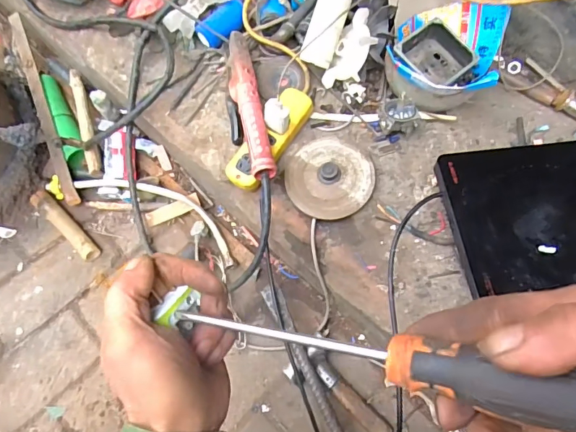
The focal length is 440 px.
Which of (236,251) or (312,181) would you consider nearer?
(312,181)

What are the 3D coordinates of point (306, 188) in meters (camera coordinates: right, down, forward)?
(0.030, -0.045, 0.721)

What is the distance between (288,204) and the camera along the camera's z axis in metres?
0.737

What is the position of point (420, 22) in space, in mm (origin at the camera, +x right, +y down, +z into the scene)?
(233, -339, 763)

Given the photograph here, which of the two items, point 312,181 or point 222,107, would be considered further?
point 222,107

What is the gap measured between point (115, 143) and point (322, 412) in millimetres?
665

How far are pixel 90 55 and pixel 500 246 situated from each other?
2.726 feet

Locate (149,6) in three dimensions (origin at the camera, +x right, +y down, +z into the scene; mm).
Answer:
(-267, -409, 891)

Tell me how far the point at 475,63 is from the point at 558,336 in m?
0.663

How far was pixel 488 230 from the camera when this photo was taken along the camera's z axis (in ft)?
1.955

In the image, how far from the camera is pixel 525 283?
557 mm

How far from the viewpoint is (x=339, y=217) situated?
71.0 cm

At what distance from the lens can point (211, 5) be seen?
2.760ft

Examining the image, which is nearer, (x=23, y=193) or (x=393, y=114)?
(x=393, y=114)

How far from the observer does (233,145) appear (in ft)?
2.588

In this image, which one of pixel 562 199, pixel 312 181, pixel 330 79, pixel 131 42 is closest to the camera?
pixel 562 199

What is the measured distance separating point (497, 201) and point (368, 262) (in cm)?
21.2

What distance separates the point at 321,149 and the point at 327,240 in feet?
0.511

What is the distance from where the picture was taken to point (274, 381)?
0.776 meters

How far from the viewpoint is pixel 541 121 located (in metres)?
0.748

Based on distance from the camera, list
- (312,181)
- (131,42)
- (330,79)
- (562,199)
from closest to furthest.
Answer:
(562,199) < (312,181) < (330,79) < (131,42)

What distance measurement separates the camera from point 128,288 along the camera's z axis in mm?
272

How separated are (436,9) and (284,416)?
748 millimetres
